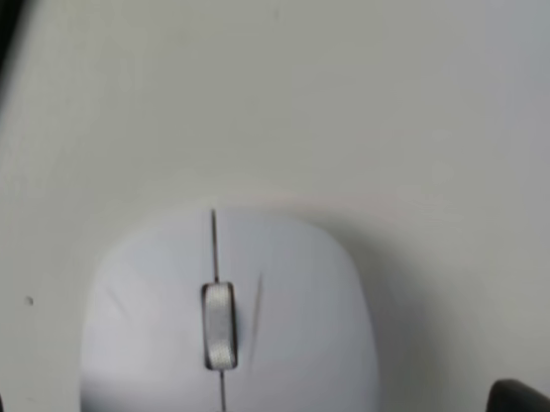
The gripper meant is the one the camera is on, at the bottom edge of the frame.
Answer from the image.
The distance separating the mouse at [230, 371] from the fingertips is 0.007 m.
